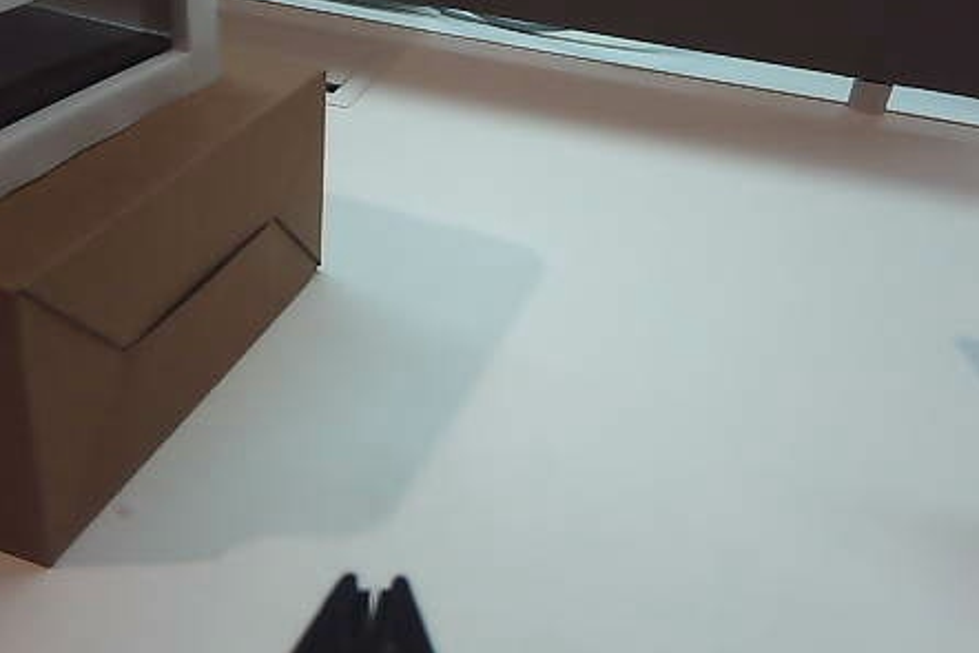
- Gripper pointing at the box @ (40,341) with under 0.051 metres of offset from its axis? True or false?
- False
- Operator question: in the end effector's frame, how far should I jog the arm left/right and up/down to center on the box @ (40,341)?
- Move the gripper 0.100 metres left and 0.072 metres down.
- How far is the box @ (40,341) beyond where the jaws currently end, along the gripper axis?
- Something like 0.133 metres.
